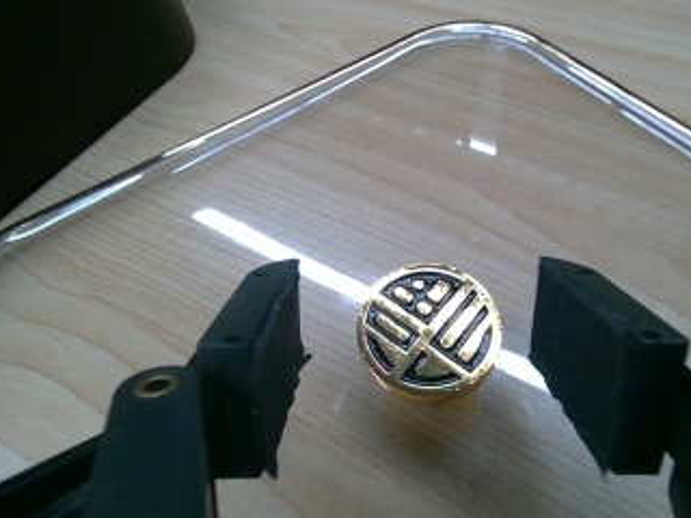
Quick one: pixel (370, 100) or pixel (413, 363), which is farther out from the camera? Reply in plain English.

Pixel (370, 100) is deeper.

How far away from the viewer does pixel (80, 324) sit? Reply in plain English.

Its depth is about 15.6 cm.

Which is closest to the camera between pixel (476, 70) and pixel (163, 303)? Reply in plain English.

pixel (163, 303)

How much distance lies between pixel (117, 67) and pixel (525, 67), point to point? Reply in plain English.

roughly 17.2 cm

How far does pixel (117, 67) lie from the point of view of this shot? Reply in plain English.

20.2 cm or so.

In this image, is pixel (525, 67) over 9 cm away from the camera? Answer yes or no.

Yes

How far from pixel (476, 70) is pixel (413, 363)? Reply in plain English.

About 14.7 cm, straight-line.

